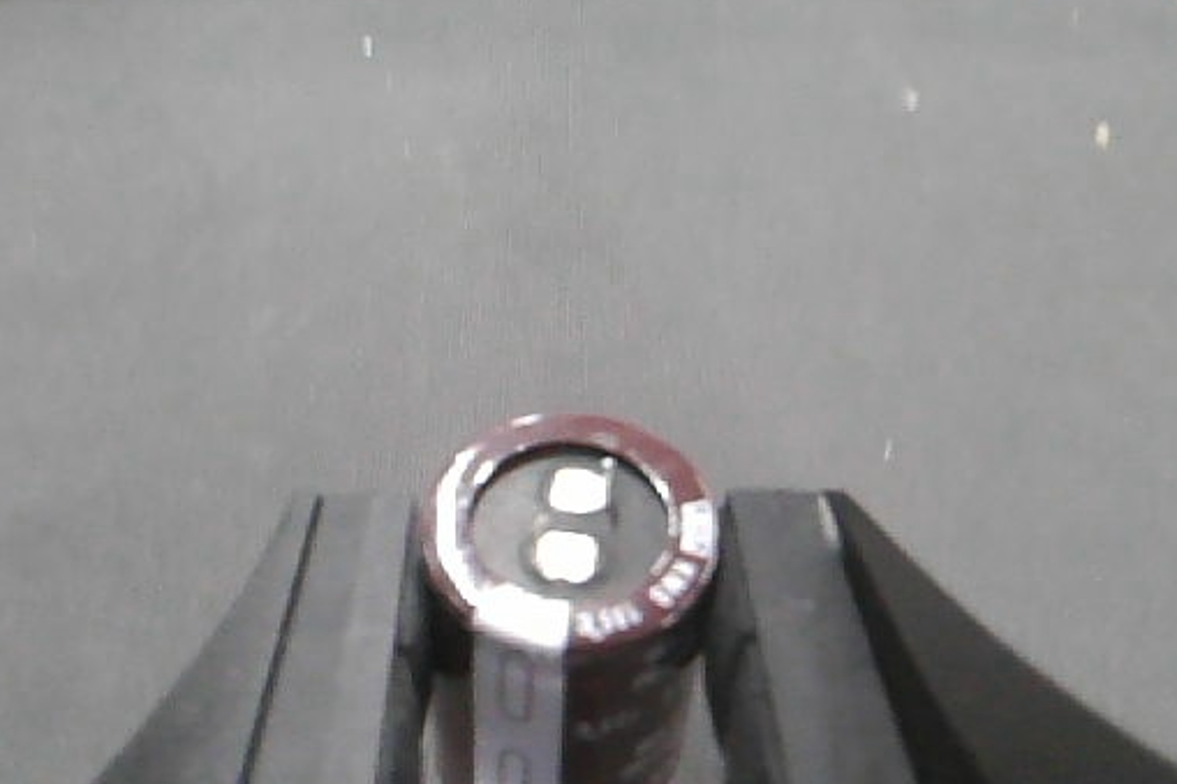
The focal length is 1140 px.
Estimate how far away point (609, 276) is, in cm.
51.7
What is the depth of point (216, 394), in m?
0.47
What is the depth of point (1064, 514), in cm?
42.1
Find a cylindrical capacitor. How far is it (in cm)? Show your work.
Pixel: (572, 528)
Endpoints: (437, 644), (697, 625)
Apparent size = √((697 - 437)² + (644 - 625)²) = 261 px
True size ≈ 2.4 cm
Depth = focal length × true size / apparent size = 1140 × 2.4 / 261 = 10.5 cm
